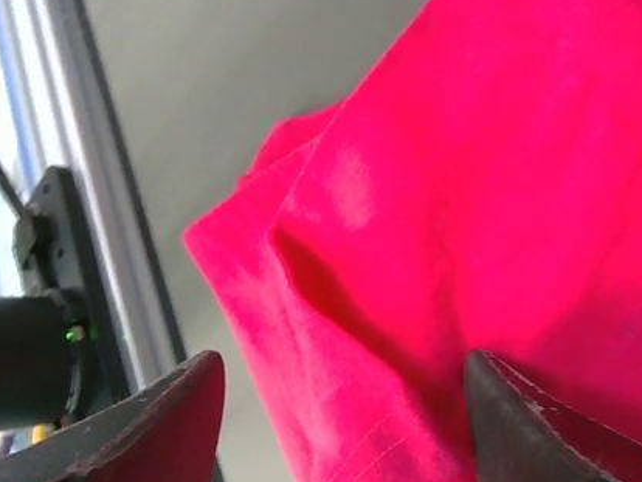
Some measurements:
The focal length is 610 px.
Input: I'm checking: the surface at column 182, row 425 further than 21cm from the camera?
Output: No
Input: I'm checking: the surface at column 379, row 394 further than 10cm from the camera?
Output: Yes
Input: I'm checking: the surface at column 146, row 261 further than 40cm from the camera?
Output: No
Input: I'm checking: the surface at column 245, row 220 further than 35cm from the camera?
Output: No
